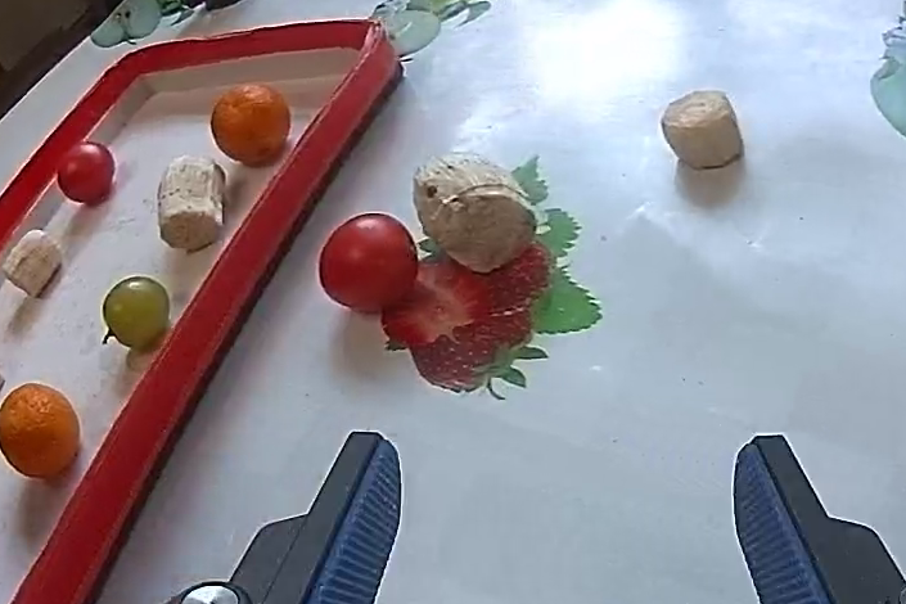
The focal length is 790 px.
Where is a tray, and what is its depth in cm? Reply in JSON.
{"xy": [9, 549], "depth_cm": 22.8}
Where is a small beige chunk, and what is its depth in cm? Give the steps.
Location: (473, 206)
Endpoints: (437, 158), (506, 262)
Size in pixels = √((506 - 437)² + (262 - 158)²) = 125 px
Real size ≈ 4.0 cm
Distance from the camera = focal length · real size / size in pixels = 790 · 4.0 / 125 = 25.3 cm
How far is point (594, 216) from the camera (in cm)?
26.6
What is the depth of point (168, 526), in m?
0.22
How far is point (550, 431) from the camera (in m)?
0.21
